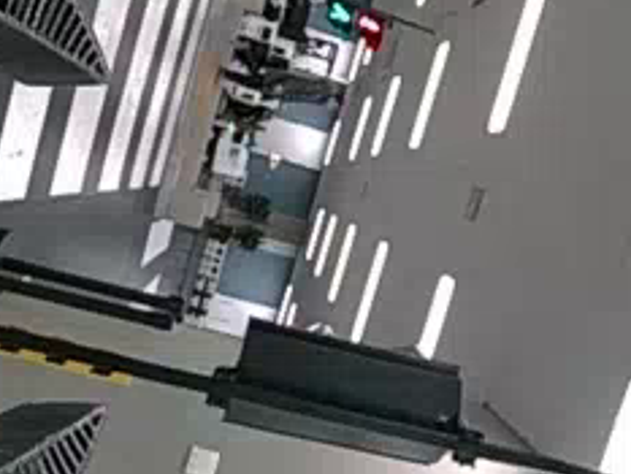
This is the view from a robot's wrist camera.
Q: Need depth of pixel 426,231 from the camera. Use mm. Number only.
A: 5068
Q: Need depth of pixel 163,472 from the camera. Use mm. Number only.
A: 2331
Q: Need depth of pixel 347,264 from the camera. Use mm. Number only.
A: 7507
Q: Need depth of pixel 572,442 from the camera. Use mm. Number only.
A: 2446
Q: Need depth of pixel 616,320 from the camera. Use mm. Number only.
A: 2400
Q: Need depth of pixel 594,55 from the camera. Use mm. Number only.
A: 3137
